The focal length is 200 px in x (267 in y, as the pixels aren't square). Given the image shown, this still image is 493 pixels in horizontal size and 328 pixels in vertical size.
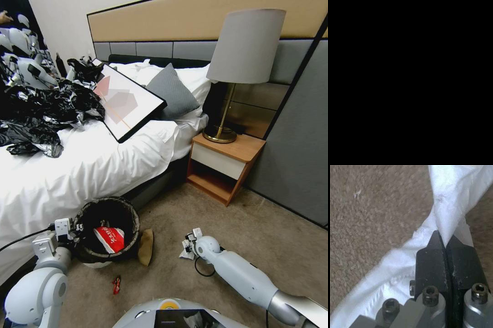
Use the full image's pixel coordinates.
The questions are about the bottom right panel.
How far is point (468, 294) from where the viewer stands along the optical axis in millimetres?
95

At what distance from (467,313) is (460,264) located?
0.024 m

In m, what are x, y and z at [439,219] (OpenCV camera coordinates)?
(0.018, -0.013, 0.127)

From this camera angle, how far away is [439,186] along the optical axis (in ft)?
0.418

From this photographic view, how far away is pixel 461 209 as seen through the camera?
0.413ft

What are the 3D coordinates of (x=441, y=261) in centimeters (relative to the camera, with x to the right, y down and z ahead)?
(1.7, 0.6, 11.3)

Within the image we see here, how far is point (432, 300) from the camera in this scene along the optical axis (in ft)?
0.296

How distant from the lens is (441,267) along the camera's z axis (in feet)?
0.359

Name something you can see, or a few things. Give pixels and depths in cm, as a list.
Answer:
- white tissue [458, 174]: 12.2 cm

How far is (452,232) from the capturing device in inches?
5.00

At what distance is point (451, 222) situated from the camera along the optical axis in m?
0.123

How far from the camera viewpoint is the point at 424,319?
0.266ft
